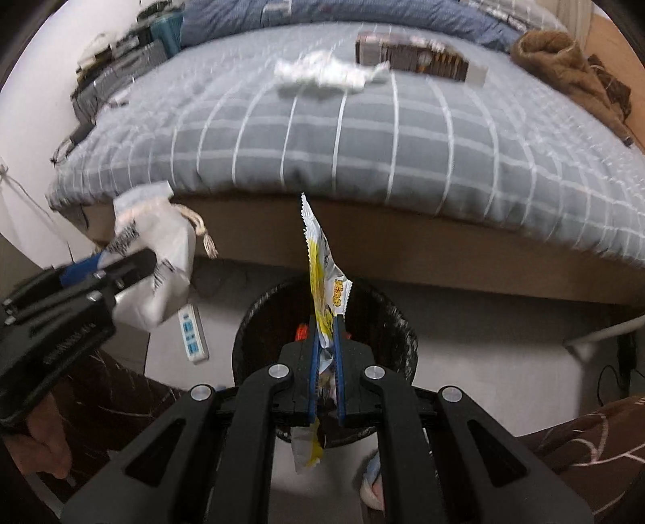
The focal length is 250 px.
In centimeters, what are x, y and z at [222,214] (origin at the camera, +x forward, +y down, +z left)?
(31.2, -6.6, 14.4)

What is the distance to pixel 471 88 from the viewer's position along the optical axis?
226 millimetres

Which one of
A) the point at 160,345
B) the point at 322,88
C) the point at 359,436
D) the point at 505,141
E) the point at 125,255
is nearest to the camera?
the point at 125,255

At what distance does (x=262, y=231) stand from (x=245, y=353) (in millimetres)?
196

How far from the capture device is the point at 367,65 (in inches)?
10.00

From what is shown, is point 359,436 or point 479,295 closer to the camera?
point 359,436

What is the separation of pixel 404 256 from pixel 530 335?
1.943 feet

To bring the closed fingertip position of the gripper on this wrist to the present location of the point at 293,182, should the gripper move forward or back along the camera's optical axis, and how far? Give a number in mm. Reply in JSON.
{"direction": "forward", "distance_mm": 88}

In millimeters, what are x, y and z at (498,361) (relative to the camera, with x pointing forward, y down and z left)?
(524, 271, -463)

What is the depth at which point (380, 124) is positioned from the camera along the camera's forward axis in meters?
0.19

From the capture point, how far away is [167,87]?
0.32 m

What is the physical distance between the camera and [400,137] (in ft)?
0.61

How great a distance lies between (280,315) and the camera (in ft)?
1.45

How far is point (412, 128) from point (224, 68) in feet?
1.24

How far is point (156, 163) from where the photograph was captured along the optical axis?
0.764ft

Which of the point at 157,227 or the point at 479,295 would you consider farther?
the point at 479,295

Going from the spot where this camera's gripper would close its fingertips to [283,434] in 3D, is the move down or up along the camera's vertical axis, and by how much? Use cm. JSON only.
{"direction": "down", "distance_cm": 21.0}

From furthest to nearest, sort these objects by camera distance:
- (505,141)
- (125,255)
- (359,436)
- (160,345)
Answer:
1. (160,345)
2. (359,436)
3. (505,141)
4. (125,255)

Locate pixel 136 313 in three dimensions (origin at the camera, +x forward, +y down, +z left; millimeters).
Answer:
(112, 30, 114)

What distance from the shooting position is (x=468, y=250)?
28.4 cm

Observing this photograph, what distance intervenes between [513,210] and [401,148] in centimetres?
12.6

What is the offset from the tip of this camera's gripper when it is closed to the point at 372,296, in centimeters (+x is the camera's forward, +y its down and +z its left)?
(25.8, 1.7, -6.8)

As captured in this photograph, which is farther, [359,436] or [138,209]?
[359,436]

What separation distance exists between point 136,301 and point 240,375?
270 millimetres

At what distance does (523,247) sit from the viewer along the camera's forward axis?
251 mm

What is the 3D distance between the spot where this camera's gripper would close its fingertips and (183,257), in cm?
9.9

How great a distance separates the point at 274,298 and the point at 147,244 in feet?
0.95
